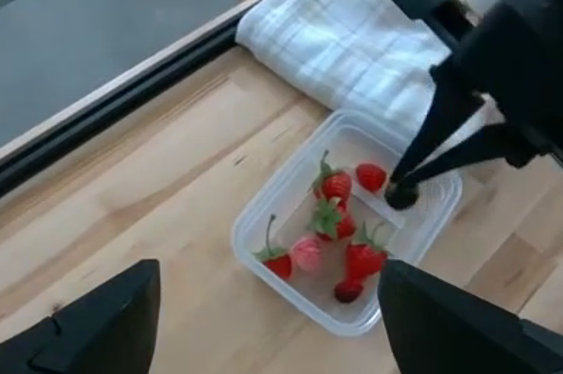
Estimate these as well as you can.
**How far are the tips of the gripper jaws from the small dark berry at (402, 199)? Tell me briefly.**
About 32.6 centimeters from the small dark berry at (402, 199).

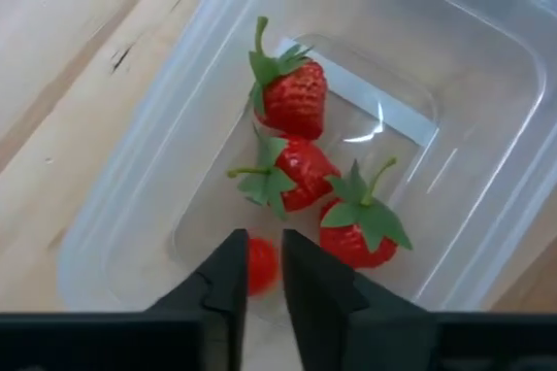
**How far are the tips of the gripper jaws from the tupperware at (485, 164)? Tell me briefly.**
About 11.6 centimeters from the tupperware at (485, 164).

